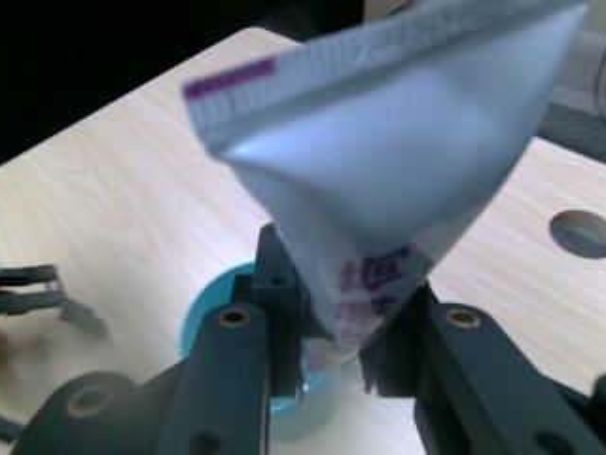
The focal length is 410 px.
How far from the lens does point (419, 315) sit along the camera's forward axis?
81mm

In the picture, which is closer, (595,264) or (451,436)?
(451,436)

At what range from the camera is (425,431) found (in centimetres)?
7.4

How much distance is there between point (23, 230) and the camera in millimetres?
435

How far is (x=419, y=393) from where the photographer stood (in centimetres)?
8.0

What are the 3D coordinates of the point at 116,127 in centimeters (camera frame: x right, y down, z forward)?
(-24.5, -13.1, 52.9)

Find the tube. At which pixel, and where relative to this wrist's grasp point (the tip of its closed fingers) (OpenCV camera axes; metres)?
(389,171), offset (0.005, -0.013, -0.066)

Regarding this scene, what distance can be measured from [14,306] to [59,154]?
11.11 inches

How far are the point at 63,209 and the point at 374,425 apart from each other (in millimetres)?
389

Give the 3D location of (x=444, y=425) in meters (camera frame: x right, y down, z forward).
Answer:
(0.024, 0.033, 0.070)

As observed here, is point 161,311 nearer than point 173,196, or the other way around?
point 161,311

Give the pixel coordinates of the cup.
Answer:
(199,304)

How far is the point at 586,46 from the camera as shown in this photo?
49.53 inches

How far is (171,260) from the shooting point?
1.247 ft

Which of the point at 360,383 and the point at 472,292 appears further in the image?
the point at 472,292

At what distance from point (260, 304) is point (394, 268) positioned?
3.2cm

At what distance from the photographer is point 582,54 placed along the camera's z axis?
1.28m

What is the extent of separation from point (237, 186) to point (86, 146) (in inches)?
9.18

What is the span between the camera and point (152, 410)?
5.9 centimetres
